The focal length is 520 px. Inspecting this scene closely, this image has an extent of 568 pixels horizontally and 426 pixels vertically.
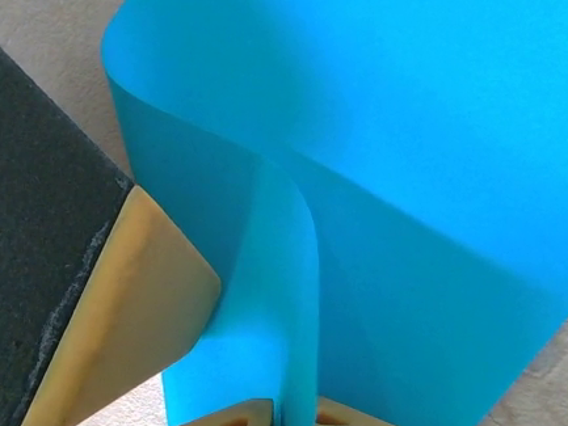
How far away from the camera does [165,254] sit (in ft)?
0.232

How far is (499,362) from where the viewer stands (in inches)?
3.13

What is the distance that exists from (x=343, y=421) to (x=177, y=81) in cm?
7.1

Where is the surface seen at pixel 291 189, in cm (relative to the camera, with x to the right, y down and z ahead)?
(0.1, -0.4, 9.4)

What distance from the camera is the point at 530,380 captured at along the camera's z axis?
0.079 metres

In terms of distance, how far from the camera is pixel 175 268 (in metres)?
0.075

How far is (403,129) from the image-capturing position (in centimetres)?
8.6

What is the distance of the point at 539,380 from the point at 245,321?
50mm

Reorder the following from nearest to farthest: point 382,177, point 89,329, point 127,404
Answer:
1. point 89,329
2. point 382,177
3. point 127,404

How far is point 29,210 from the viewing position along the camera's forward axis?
57 mm

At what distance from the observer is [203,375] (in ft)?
0.326

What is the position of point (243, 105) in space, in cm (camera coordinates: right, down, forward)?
(-0.8, -2.0, 9.8)

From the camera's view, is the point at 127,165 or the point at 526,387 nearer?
the point at 526,387

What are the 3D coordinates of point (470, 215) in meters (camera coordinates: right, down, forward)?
(0.029, 0.000, 0.082)

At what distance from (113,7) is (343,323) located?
8.3 centimetres

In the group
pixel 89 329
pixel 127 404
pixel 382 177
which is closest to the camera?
pixel 89 329

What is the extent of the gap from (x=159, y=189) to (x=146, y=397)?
0.143 feet

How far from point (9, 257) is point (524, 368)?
0.074 m

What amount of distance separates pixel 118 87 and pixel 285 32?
39 millimetres

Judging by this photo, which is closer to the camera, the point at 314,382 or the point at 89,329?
the point at 89,329

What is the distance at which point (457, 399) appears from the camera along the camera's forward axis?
82 millimetres

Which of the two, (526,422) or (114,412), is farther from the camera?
(114,412)

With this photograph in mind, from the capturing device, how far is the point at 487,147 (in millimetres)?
81
